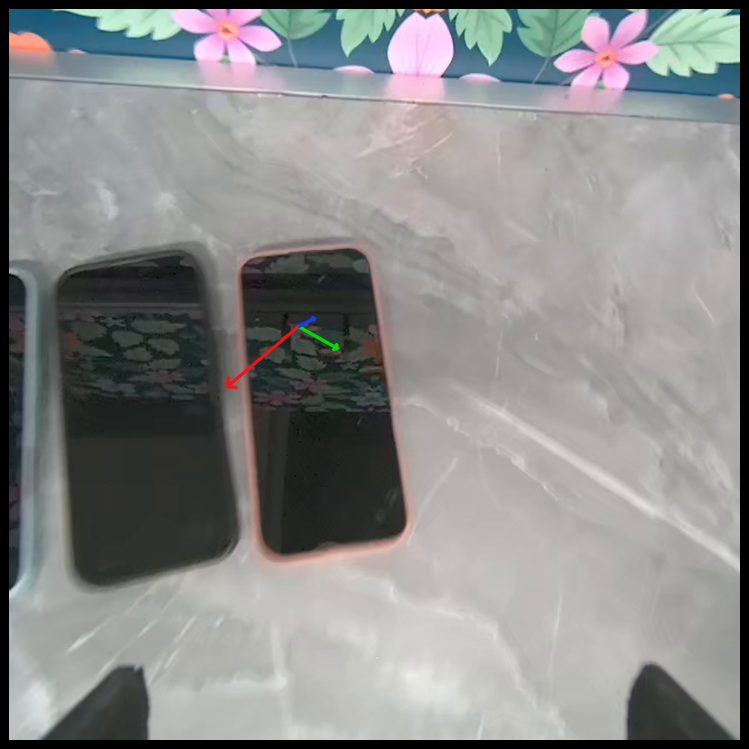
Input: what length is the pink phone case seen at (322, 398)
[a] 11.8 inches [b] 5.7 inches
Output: [b]
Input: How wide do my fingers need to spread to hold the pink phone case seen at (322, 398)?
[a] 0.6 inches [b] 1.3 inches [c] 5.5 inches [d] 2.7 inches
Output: [d]
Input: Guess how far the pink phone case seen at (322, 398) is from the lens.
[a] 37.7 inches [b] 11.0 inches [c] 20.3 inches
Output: [b]
